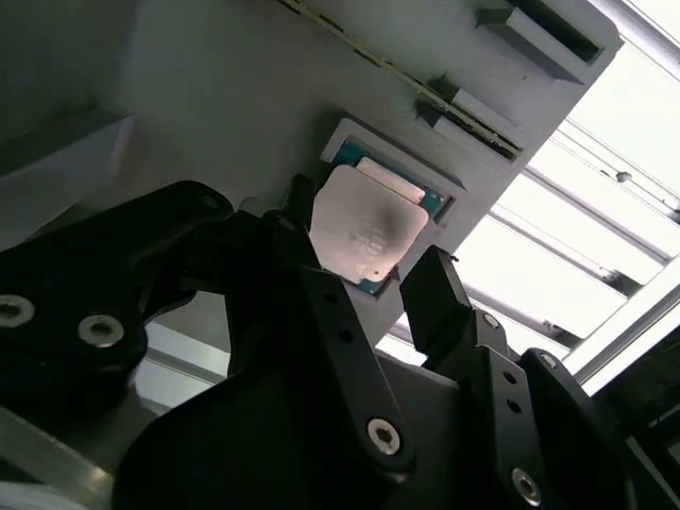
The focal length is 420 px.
Query: Give me the depth of the point at (316,98). In cm, please.
Result: roughly 15.5 centimeters
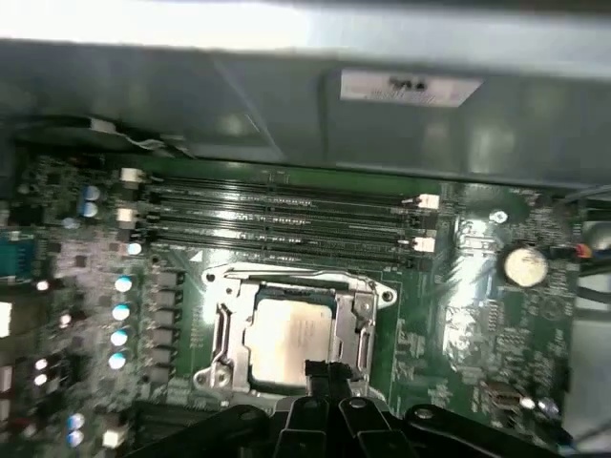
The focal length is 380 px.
Query: Give me the depth of the point at (565,158). In cm, please.
Result: roughly 14.0 centimeters
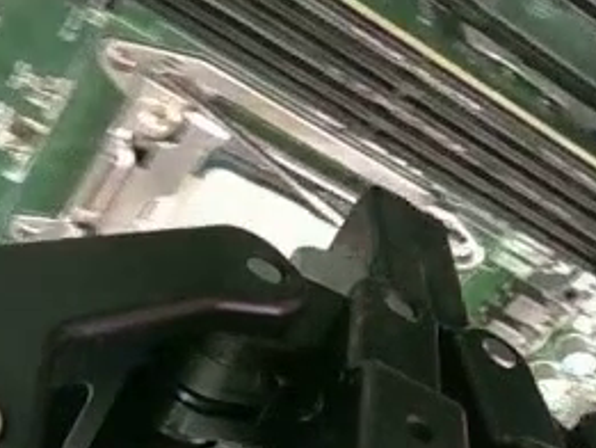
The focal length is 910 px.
Query: Give me the depth of the point at (202,412). In cm, please.
Result: roughly 10.7 centimeters
